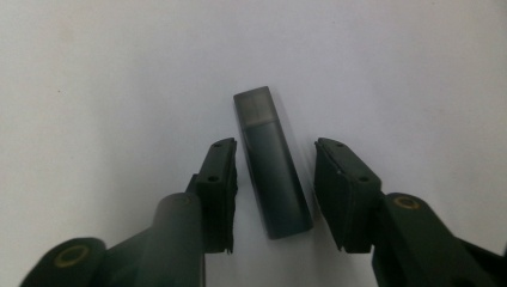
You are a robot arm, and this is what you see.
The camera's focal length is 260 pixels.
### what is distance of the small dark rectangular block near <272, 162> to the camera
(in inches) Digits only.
4.1

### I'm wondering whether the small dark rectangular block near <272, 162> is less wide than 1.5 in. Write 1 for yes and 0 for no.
1

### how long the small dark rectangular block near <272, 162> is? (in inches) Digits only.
2.4

